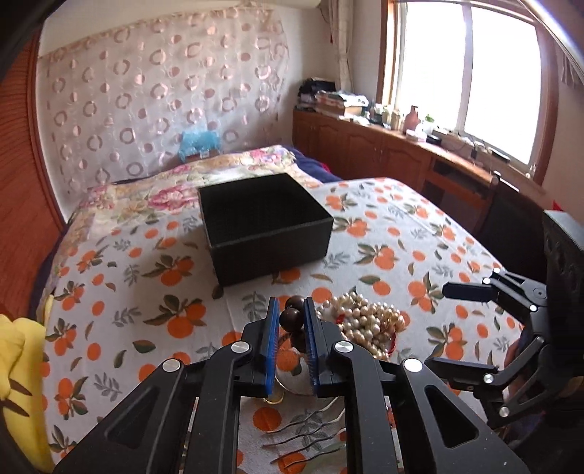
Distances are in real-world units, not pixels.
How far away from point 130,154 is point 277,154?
129.5 cm

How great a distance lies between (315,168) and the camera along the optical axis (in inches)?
49.27

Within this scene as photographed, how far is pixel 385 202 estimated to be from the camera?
37.9 centimetres

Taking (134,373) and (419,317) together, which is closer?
(134,373)

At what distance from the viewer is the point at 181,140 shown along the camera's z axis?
1.65m

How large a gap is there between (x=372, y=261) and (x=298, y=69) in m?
2.29

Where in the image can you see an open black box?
(266, 226)

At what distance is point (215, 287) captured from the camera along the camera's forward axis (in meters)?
0.22

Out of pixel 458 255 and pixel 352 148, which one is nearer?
pixel 458 255

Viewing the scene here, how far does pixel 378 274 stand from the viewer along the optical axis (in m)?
0.25

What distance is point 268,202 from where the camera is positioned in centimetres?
31.3

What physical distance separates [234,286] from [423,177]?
134.3cm

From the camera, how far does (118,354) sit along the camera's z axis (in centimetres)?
14.8

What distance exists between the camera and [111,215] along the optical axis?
0.82 m

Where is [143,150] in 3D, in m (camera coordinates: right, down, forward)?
(-1.267, -0.838, 1.481)

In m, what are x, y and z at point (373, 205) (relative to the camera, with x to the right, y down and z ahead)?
(0.143, -0.076, 0.369)

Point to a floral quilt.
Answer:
(190, 175)

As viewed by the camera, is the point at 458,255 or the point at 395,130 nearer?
the point at 458,255

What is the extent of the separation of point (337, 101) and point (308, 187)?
5.064ft
